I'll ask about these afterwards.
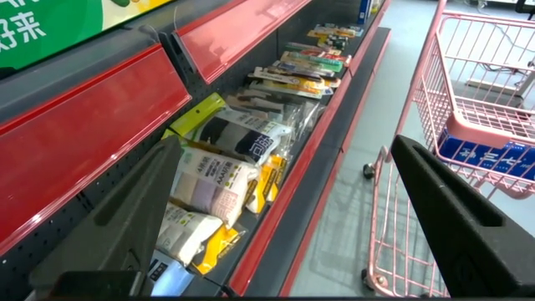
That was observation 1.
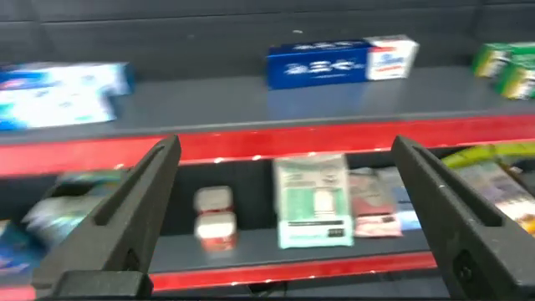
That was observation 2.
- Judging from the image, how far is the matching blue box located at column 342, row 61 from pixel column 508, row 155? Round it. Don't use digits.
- sixty-five centimetres
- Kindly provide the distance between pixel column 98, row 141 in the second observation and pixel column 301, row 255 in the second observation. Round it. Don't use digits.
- forty-eight centimetres
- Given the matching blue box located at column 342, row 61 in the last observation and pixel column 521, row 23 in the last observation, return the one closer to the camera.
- the matching blue box located at column 342, row 61 in the last observation
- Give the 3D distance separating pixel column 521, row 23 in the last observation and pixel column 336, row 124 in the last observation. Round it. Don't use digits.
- fifty-five centimetres
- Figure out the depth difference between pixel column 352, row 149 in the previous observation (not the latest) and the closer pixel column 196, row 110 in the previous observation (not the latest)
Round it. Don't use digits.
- seventy-two centimetres
